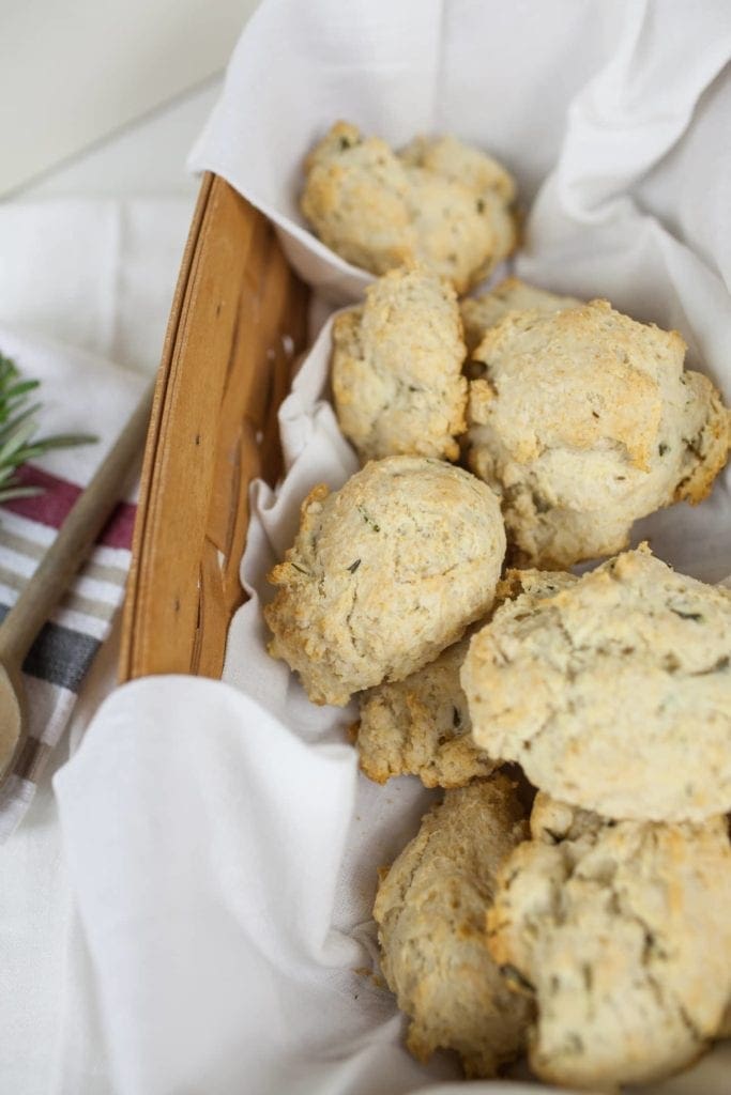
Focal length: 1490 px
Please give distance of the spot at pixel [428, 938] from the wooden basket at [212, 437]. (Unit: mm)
Approx. 158 mm.
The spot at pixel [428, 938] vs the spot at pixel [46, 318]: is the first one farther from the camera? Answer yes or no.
No.
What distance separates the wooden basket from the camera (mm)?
Approx. 443 mm.
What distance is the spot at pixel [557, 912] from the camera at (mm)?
Approx. 378 mm.
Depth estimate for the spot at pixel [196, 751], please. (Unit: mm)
Approx. 390 mm.
